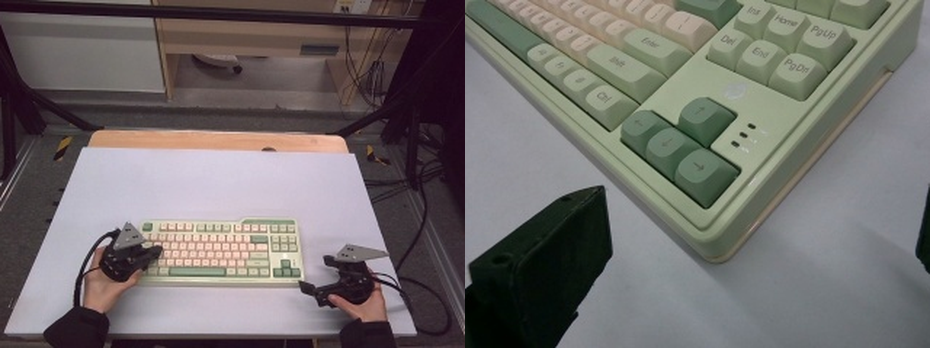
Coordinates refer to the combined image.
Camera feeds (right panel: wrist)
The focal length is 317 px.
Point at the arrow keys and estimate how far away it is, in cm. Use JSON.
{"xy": [680, 142], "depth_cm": 12.1}
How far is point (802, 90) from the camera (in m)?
0.12
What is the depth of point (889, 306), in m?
0.10
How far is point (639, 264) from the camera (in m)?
0.13
